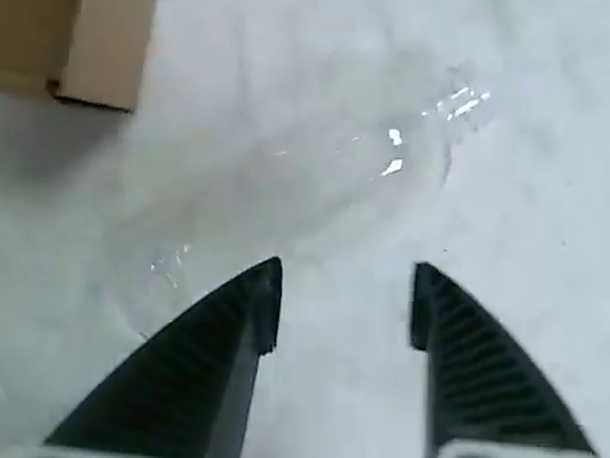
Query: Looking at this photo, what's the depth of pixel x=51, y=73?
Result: I'd say 19.9 centimetres.
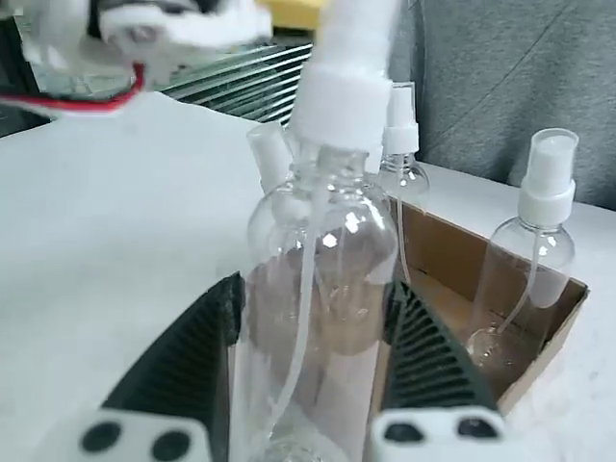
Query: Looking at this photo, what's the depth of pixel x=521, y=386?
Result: I'd say 23.7 centimetres.
